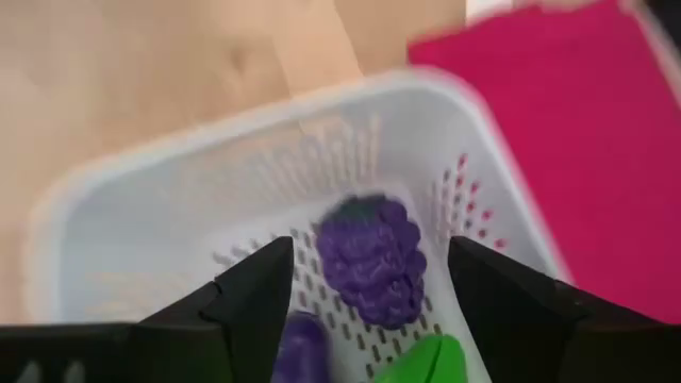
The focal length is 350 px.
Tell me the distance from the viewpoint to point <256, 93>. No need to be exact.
Point <256, 93> sits about 21 cm away.
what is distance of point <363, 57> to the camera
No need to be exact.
That's 21 cm.
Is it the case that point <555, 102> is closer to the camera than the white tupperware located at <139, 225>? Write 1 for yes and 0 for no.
0
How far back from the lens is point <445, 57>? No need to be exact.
I'd estimate 20 cm.
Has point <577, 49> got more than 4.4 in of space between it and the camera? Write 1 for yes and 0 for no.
1
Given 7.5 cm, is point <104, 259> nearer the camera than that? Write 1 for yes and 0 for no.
0
